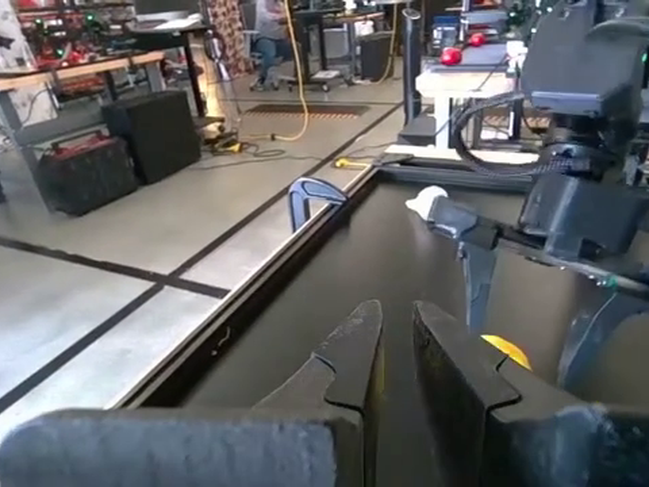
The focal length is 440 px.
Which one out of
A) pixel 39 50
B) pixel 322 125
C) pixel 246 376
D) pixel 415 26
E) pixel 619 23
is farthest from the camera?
pixel 322 125

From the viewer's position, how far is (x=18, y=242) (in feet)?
8.912

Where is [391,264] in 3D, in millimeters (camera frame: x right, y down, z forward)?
(77, 24, 497)

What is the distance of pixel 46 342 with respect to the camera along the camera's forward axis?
6.060 feet

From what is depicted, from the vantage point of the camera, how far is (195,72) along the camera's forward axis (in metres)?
4.190

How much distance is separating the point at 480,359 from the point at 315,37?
19.924ft

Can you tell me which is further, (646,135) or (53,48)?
(53,48)

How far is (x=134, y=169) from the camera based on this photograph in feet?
11.124

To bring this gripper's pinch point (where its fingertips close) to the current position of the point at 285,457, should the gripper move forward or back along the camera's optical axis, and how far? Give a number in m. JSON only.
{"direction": "back", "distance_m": 0.073}

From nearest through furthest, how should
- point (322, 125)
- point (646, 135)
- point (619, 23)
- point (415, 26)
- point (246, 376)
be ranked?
point (619, 23), point (246, 376), point (646, 135), point (415, 26), point (322, 125)

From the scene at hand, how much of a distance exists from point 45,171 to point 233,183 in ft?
3.780

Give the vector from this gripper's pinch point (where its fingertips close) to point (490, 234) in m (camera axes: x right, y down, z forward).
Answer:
(0.092, -0.026, 0.178)

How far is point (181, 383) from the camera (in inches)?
14.44

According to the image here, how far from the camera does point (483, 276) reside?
0.962ft

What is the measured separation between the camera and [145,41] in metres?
3.688

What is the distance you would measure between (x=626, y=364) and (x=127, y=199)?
3292mm

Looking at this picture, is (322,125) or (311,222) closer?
(311,222)

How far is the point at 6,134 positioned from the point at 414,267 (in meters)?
3.480

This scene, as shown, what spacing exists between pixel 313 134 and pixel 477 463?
4.174 meters

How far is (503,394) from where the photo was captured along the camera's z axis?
2.38 inches

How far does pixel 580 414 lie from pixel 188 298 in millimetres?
2083

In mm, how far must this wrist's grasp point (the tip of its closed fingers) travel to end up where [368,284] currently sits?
361

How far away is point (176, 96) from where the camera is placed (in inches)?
137.53

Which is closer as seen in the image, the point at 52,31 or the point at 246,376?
the point at 246,376

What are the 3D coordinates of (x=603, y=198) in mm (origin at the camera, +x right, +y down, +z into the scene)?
(156, -25, 231)

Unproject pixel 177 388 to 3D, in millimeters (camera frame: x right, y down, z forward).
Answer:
(-118, 118, 363)

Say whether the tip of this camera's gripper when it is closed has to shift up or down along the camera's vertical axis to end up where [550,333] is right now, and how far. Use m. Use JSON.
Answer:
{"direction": "down", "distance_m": 0.059}
